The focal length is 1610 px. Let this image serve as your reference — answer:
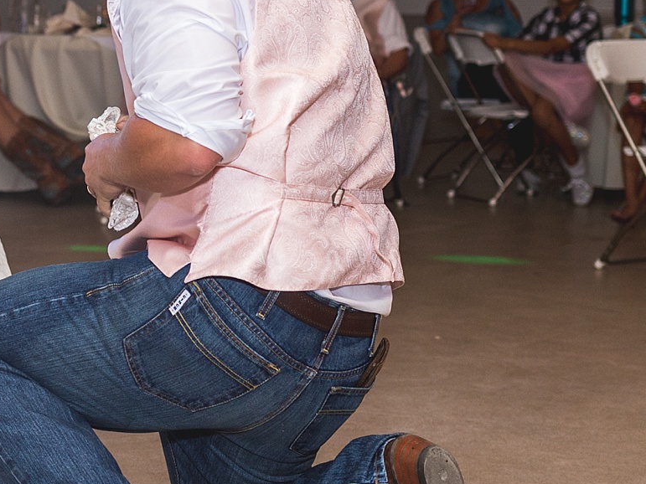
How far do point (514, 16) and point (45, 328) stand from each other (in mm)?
6738

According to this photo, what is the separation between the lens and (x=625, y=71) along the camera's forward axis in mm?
6273

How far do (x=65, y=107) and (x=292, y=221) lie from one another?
5570mm

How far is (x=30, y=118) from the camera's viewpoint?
7375 mm

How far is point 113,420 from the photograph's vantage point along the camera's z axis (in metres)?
2.23

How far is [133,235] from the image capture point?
2.21 m

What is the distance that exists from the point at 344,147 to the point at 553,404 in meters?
1.94

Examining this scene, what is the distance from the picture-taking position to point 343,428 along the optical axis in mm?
3668

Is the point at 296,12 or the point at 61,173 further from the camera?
the point at 61,173

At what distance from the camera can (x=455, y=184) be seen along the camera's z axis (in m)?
7.96

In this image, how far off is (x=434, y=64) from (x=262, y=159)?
23.4 ft

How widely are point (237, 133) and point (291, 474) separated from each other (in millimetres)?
660

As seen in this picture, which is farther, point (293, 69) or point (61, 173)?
point (61, 173)

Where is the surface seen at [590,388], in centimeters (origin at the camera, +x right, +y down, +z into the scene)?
(66, 36, 411)

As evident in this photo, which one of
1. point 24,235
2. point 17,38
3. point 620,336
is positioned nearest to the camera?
point 620,336

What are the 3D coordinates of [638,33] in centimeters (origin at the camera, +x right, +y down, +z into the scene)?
(145, -97, 751)

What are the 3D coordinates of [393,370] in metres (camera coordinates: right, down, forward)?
(0.18, 0.33, 4.21)

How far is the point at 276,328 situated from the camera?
2097 mm

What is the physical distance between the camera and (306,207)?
6.88ft

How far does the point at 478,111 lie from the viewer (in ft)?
25.5

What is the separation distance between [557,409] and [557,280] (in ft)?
6.02

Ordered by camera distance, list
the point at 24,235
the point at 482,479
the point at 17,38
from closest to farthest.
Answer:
the point at 482,479
the point at 24,235
the point at 17,38
